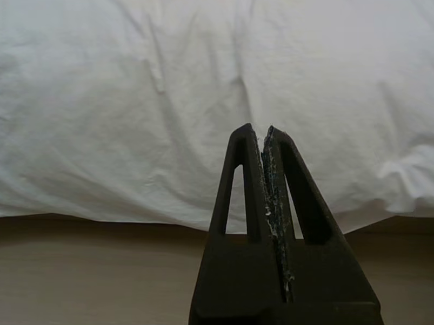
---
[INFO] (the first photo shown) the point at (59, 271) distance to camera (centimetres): 84.4
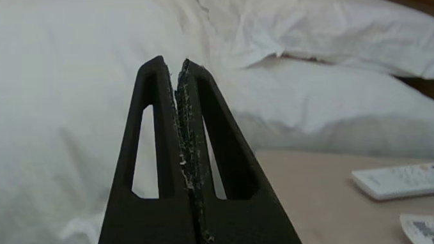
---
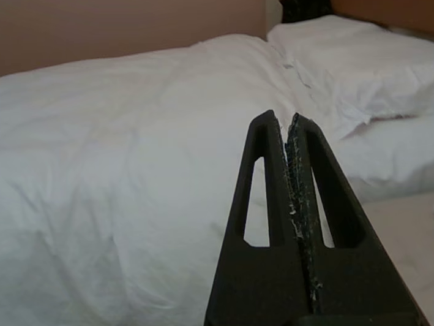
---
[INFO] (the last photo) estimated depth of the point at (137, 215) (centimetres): 72.2
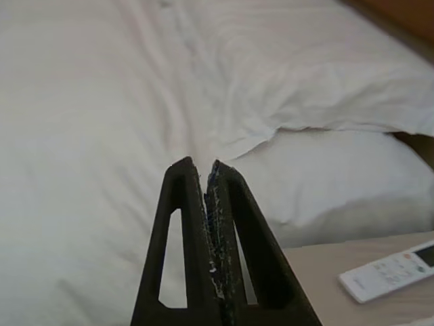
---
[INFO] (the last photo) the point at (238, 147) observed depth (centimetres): 70.5
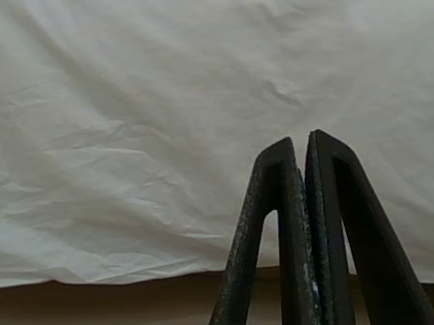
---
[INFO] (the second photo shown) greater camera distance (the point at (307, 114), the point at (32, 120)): point at (307, 114)
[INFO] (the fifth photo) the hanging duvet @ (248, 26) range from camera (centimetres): 57.4
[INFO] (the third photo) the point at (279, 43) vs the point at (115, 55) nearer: point at (279, 43)
